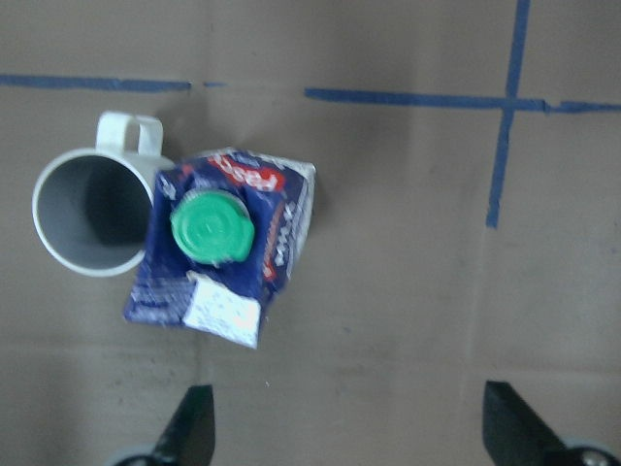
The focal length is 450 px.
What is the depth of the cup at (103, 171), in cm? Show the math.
Physical size ≈ 12.2 cm
Edges: (73, 270), (121, 113)
Size in pixels = √((121 - 73)² + (270 - 113)²) = 164 px
Depth = focal length × physical size / size in pixels = 450 × 12.2 / 164 = 33.5 cm
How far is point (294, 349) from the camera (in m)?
0.438
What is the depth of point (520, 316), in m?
0.427
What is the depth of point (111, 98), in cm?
38.7
